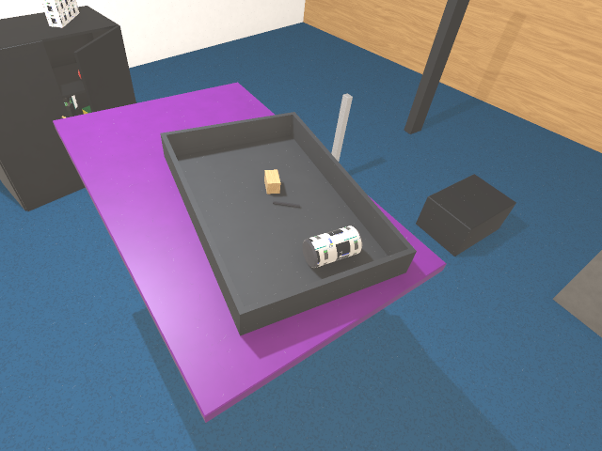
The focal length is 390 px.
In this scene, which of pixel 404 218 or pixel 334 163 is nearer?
pixel 334 163

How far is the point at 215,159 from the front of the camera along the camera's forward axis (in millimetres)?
1106

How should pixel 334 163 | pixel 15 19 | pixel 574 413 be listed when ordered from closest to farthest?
pixel 334 163, pixel 574 413, pixel 15 19

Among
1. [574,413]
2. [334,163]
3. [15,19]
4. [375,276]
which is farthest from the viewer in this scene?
[15,19]

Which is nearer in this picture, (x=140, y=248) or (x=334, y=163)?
(x=140, y=248)

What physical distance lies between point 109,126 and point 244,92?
470 mm

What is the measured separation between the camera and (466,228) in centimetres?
208.8

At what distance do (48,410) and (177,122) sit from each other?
1175mm

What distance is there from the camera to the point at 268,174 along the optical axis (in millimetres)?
1028

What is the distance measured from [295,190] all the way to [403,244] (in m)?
0.338

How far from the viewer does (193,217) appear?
892 mm

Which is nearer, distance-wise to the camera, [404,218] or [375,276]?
[375,276]

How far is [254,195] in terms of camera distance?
1.016 metres

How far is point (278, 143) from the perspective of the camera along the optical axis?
119.5 centimetres

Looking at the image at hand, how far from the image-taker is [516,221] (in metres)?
2.506

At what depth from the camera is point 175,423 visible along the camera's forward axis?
1471 mm

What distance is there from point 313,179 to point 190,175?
333mm

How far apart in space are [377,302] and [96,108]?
1.744 m

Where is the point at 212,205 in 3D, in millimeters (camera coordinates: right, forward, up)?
(-221, 974, 50)

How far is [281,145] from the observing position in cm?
118.9

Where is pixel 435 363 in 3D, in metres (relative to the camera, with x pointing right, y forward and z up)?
(0.601, 1.756, -0.618)

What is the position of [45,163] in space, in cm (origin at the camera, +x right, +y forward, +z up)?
(-133.4, 204.5, 32.7)

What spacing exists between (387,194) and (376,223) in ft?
5.540
